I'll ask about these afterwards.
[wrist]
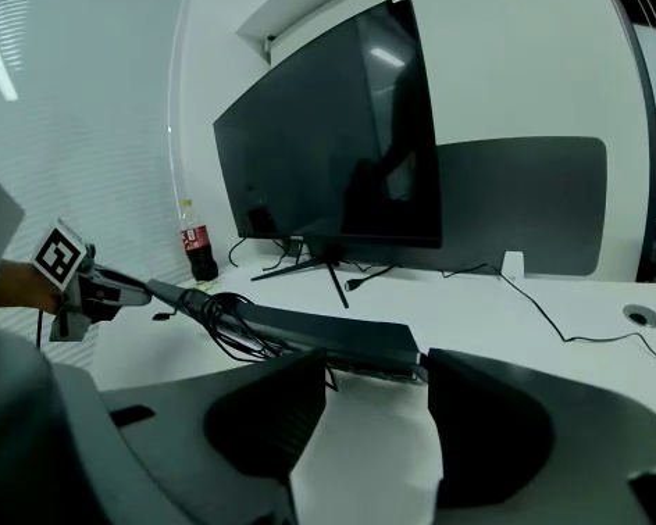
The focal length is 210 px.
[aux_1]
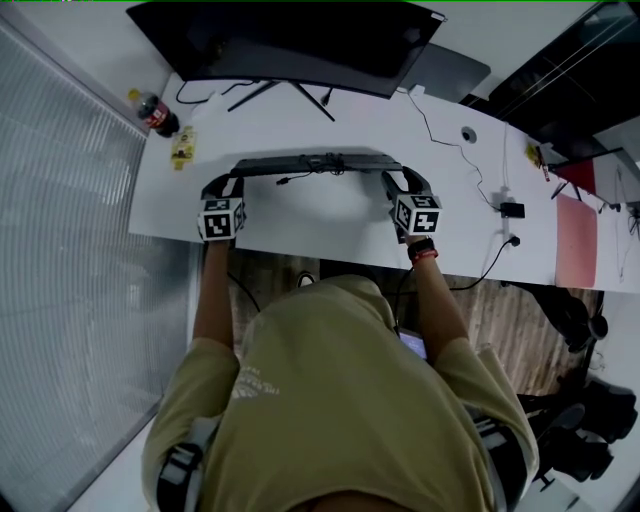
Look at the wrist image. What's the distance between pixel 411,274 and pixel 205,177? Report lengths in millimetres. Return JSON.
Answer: {"answer_mm": 807}
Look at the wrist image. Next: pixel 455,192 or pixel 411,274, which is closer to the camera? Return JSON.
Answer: {"answer": "pixel 455,192"}
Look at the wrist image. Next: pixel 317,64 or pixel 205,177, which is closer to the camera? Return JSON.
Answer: {"answer": "pixel 317,64"}
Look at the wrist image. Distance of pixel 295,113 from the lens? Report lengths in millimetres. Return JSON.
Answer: {"answer_mm": 342}
